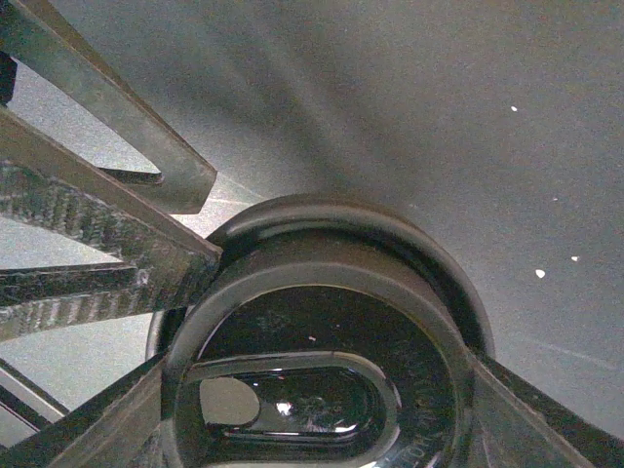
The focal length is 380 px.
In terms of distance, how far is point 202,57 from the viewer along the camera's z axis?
0.533 feet

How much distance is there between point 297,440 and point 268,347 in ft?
0.08

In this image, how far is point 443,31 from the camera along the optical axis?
15.9cm

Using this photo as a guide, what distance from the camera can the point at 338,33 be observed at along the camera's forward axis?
0.524 ft

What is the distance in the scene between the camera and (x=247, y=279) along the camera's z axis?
0.240ft

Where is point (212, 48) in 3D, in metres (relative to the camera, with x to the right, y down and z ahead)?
(-0.041, -0.080, 0.162)

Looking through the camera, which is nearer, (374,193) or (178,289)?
(178,289)

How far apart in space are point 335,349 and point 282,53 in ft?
0.44

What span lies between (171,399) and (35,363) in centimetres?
16.6

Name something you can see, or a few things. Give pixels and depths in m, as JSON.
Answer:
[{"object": "black lid", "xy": [322, 390], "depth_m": 0.081}]

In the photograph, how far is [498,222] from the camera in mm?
177

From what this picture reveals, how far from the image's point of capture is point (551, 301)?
0.19m

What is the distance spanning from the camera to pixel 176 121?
0.553ft

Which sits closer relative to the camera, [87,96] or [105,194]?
[105,194]

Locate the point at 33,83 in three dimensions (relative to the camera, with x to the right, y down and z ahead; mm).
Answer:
(-121, -67, 166)

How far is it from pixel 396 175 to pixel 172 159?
0.10 m

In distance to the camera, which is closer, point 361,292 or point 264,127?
point 361,292

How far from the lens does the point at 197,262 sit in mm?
80
